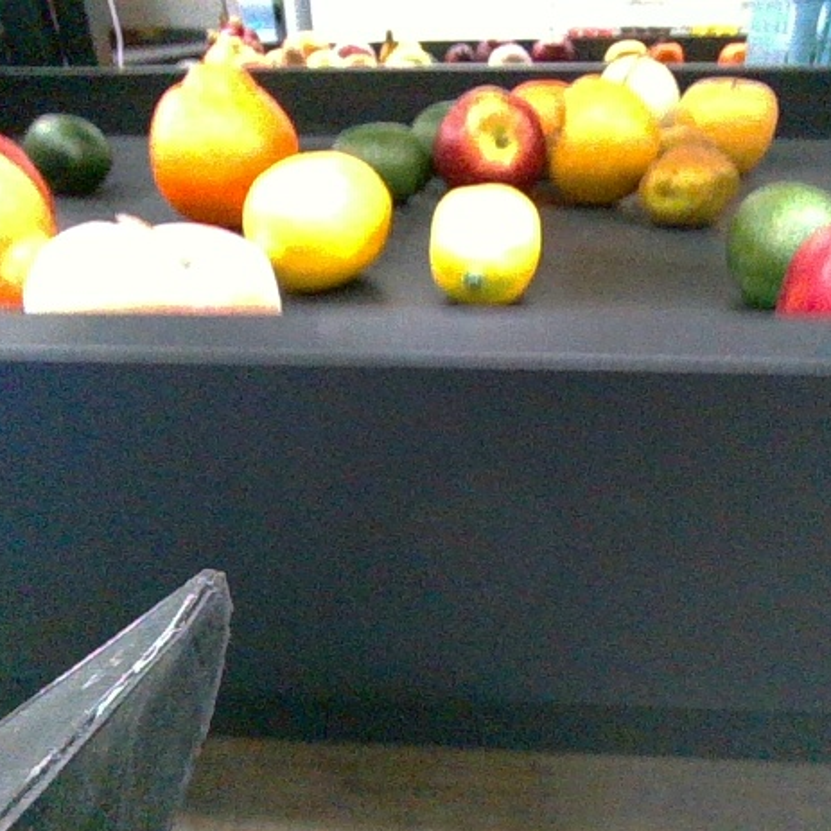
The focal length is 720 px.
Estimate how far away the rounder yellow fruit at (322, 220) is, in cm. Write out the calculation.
Physical size: about 7.2 cm
Endpoints: (279, 161), (361, 273)
Apparent size = sqrt((361 - 279)^2 + (273 - 161)^2) = 139 px
Distance from the camera = focal length * physical size / apparent size = 720 * 7.2 / 139 = 37.3 cm
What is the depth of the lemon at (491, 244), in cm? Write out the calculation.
Physical size: about 5.7 cm
Endpoints: (430, 240), (541, 248)
Apparent size = sqrt((541 - 430)^2 + (248 - 240)^2) = 111 px
Distance from the camera = focal length * physical size / apparent size = 720 * 5.7 / 111 = 37.0 cm
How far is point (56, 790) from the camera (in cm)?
6.4
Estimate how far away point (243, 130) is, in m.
0.44
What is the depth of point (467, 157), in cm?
50.4
